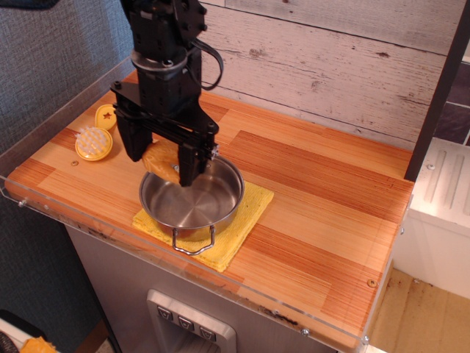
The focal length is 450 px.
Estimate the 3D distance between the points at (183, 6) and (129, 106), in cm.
11.0
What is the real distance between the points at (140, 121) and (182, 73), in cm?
6.4
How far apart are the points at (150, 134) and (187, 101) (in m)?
0.066
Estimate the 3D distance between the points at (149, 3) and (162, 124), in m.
0.097
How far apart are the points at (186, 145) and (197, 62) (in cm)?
6.5
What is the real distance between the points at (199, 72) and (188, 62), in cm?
2.1
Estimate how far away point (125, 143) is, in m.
0.386
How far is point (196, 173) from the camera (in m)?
0.384
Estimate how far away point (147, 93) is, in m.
0.335
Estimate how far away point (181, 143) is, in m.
0.347
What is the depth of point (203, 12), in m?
0.316
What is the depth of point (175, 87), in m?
0.331
